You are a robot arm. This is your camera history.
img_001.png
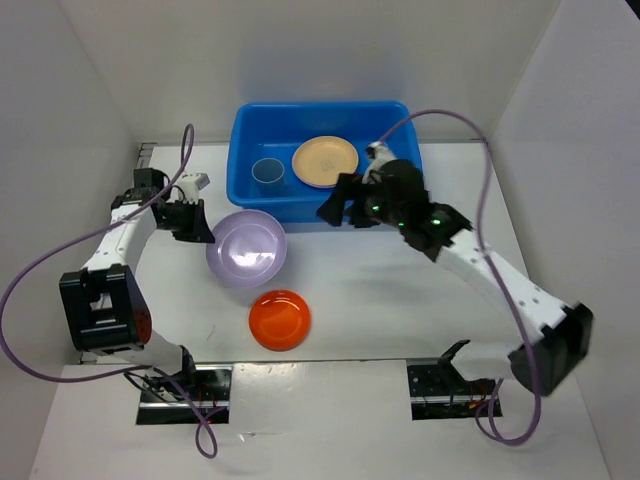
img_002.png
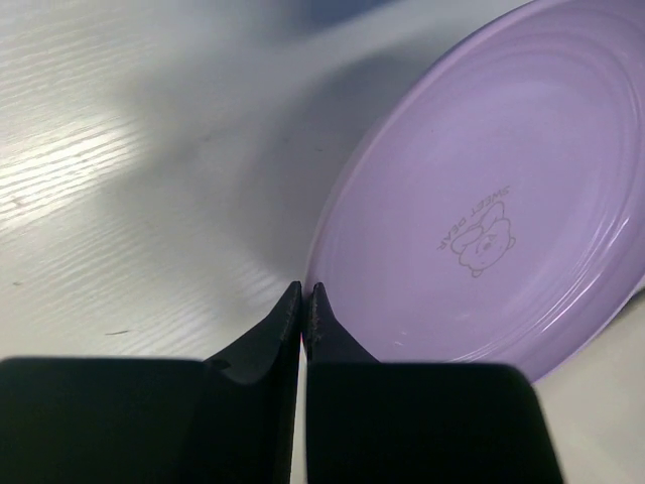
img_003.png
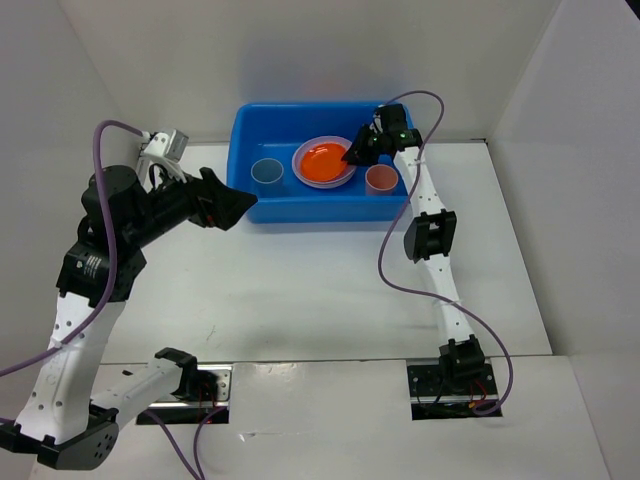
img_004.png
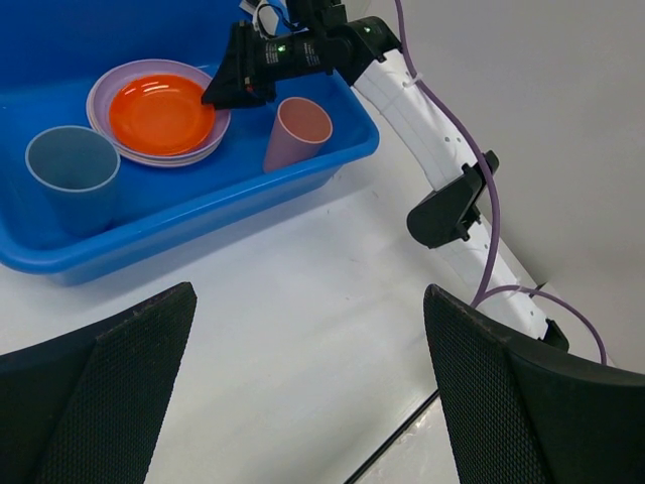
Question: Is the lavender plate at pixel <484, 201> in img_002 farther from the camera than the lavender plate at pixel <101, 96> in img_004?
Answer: no

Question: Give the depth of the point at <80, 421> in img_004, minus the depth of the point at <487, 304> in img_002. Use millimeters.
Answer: -122 millimeters

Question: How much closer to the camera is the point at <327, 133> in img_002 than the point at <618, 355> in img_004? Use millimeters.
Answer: 538 millimeters

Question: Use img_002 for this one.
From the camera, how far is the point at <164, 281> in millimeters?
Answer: 238 millimeters

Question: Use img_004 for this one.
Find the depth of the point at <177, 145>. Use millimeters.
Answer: 594 millimeters

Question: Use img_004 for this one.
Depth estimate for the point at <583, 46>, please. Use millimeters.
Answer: 641 millimeters

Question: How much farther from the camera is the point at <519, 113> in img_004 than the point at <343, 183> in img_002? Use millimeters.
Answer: 624 millimeters

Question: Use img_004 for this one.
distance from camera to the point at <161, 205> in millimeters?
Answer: 575 millimeters

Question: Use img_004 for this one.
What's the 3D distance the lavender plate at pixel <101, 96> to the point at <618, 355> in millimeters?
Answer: 1048 millimeters

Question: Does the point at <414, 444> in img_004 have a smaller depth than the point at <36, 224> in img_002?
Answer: no

